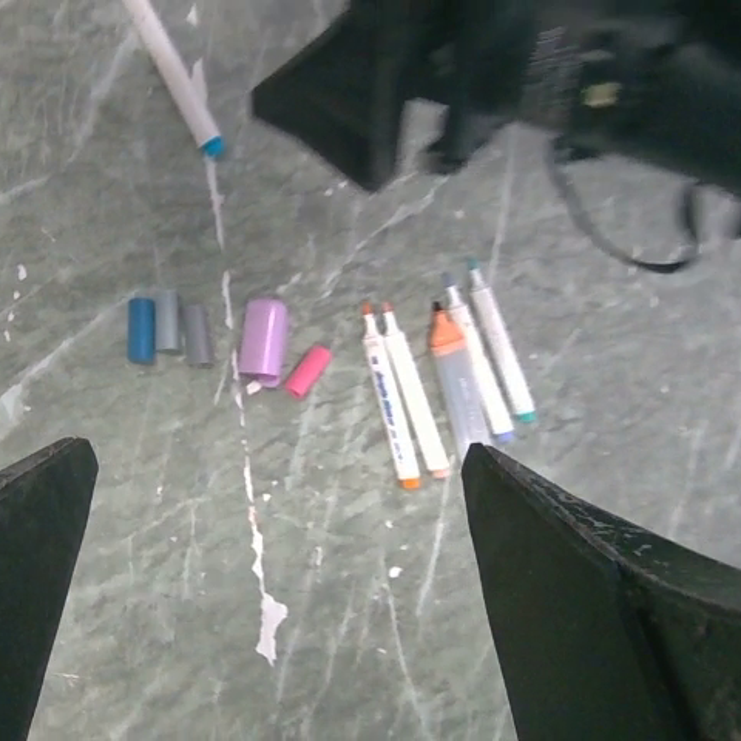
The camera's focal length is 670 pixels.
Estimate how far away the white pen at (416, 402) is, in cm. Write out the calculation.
Actual size ≈ 11.0 cm
Endpoints: (383, 305), (442, 477)
Apparent size = √((442 - 383)² + (477 - 305)²) = 182 px
Distance = focal length × actual size / apparent size = 670 × 11.0 / 182 = 40.5 cm
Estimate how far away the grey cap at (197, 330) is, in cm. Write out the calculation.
Actual size ≈ 3.2 cm
Endpoints: (195, 305), (200, 367)
Apparent size = √((200 - 195)² + (367 - 305)²) = 62 px
Distance = focal length × actual size / apparent size = 670 × 3.2 / 62 = 34.6 cm
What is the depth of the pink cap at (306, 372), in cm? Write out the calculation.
Actual size ≈ 3.2 cm
Endpoints: (291, 394), (324, 348)
Apparent size = √((324 - 291)² + (394 - 348)²) = 57 px
Distance = focal length × actual size / apparent size = 670 × 3.2 / 57 = 37.6 cm
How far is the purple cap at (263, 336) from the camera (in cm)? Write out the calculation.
Actual size ≈ 4.4 cm
Endpoints: (258, 382), (269, 298)
Apparent size = √((269 - 258)² + (382 - 298)²) = 85 px
Distance = focal length × actual size / apparent size = 670 × 4.4 / 85 = 34.7 cm
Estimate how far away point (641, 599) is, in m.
0.071
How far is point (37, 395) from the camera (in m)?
0.316
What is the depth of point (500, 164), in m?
0.440
